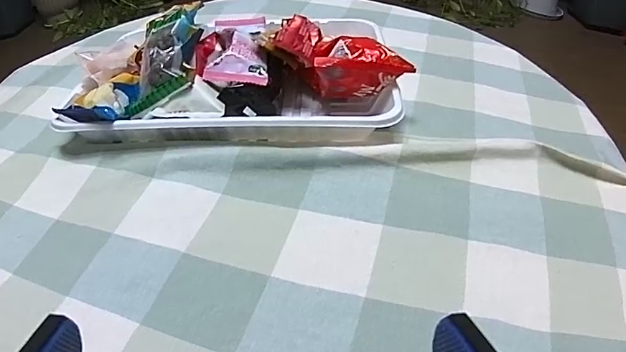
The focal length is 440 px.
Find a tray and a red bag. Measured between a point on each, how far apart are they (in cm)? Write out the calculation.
Tray: at (367, 118), depth: about 28.9 cm
Red bag: at (352, 66), depth: about 30.2 cm
Offset across the image: about 4.1 cm
Depth offset = 30.2 - 28.9 = 1.3 cm
Total distance = sqrt(offset across the image^2 + depth offset^2) = sqrt(4.1^2 + 1.3^2) = 4.3 cm
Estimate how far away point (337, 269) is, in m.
0.239
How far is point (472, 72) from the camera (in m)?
0.386
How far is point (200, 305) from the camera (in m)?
0.231
